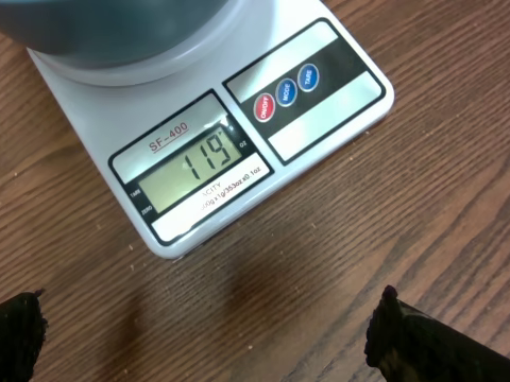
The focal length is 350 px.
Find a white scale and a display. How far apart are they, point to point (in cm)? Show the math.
White scale: at (207, 121), depth ≈ 18.0 cm
Display: at (205, 157), depth ≈ 17.7 cm
Gap in the image plane ≈ 1.9 cm
Depth gap = 18.0 − 17.7 = 0.3 cm
Straight-line distance = √(gap in the image plane² + depth gap²) = √(1.9² + 0.3²) = 1.9 cm
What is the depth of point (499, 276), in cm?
16.5
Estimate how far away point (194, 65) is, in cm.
18.6
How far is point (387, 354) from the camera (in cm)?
8.9
